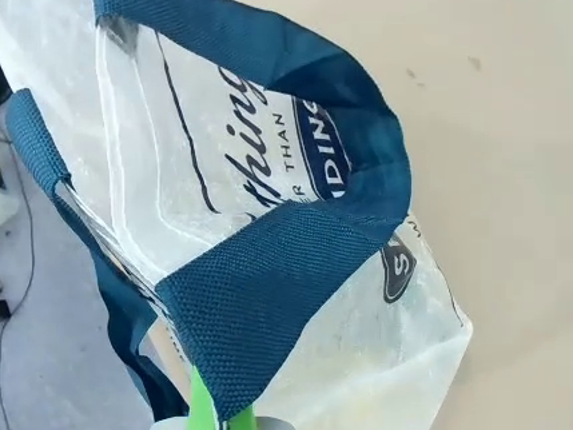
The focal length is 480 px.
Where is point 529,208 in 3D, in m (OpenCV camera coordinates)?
(0.205, -0.009, 0.373)

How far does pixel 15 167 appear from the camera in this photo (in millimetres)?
1721

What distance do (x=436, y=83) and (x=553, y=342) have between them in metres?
0.242

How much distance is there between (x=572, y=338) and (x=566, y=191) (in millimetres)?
124

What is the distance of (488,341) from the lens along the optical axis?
369mm

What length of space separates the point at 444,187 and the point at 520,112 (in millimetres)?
98

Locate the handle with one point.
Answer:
(262, 293)

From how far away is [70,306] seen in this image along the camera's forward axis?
1636 mm

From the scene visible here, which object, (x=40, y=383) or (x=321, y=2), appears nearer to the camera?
(x=321, y=2)

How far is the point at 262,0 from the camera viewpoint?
44.3cm

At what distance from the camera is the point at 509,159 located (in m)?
0.381

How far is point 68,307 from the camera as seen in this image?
5.364 ft

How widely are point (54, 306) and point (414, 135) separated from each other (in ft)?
5.402

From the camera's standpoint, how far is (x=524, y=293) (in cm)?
36.7

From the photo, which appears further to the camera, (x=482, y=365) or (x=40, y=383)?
(x=40, y=383)

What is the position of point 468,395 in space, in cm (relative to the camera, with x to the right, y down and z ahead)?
(15.5, 14.7, 36.6)

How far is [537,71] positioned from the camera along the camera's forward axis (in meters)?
0.382
